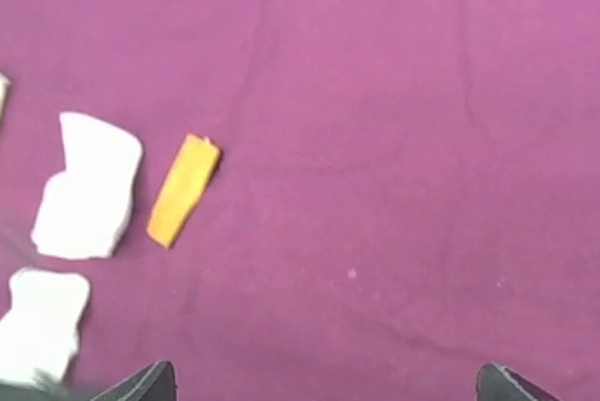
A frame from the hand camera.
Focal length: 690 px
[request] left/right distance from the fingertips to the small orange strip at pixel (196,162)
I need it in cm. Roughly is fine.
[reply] Left by 7 cm.
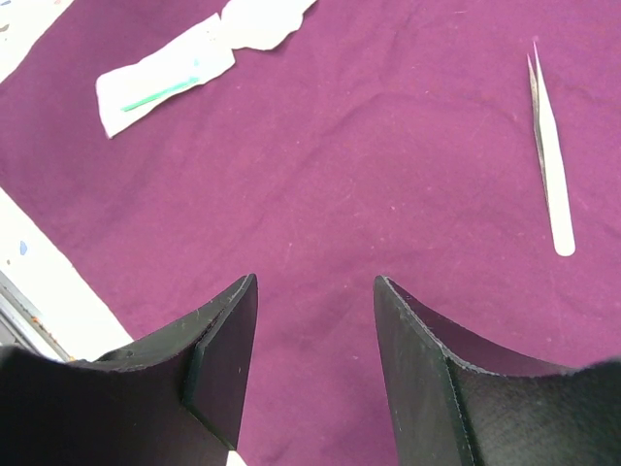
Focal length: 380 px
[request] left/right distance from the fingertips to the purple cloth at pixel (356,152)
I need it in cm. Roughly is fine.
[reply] Right by 3 cm.
